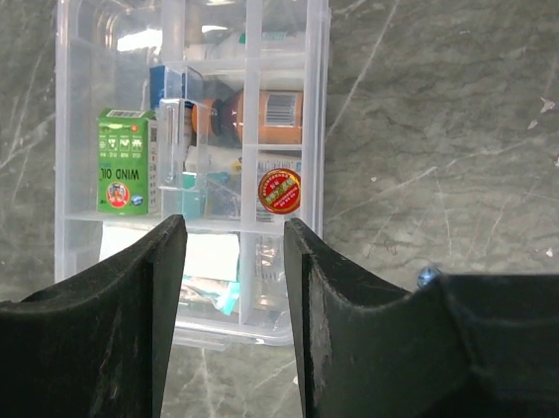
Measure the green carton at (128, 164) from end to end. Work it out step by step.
Physical span ≈ 6.1 cm
Edge pixels: (128, 110), (128, 213)
Span in the image = 213 − 110 = 103 px
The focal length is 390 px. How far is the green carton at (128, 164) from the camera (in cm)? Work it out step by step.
Depth = focal length × physical span / span in the image = 390 × 6.1 / 103 = 23.1 cm
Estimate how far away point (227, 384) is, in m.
0.35
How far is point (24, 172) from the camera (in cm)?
39.7
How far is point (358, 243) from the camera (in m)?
0.31
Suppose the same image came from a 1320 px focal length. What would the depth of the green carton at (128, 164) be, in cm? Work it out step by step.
Depth = focal length × physical span / span in the image = 1320 × 6.1 / 103 = 78.2 cm
